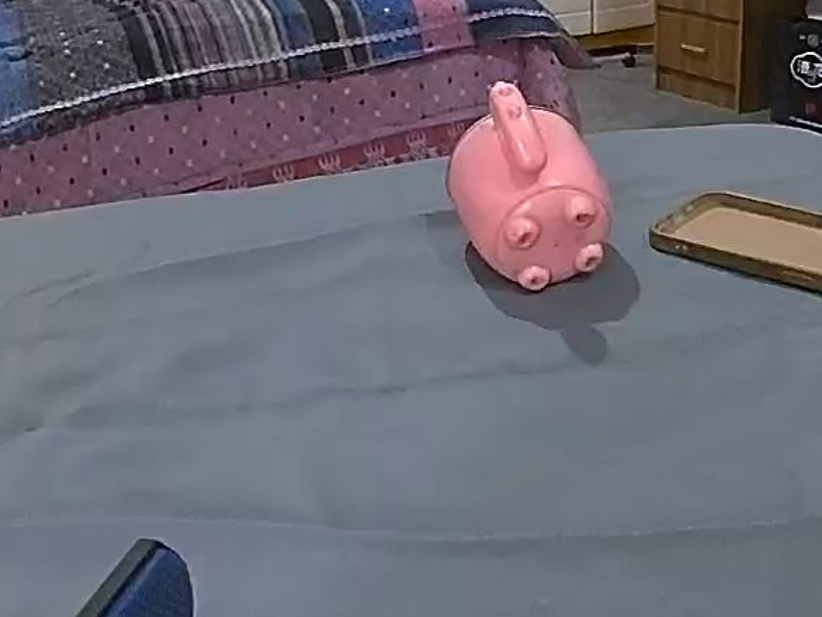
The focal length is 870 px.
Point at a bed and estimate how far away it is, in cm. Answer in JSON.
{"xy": [9, 87], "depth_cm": 102.6}
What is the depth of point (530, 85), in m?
1.428
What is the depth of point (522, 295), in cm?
42.8
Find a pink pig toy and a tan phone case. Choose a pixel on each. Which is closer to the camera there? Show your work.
Pink pig toy: pixel (531, 200), depth ≈ 40.9 cm
Tan phone case: pixel (796, 252), depth ≈ 45.9 cm
Depths: 40.9 < 45.9
Closer to the camera: pink pig toy
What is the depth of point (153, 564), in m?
0.101
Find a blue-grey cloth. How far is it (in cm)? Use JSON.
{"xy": [543, 481], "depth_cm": 30.6}
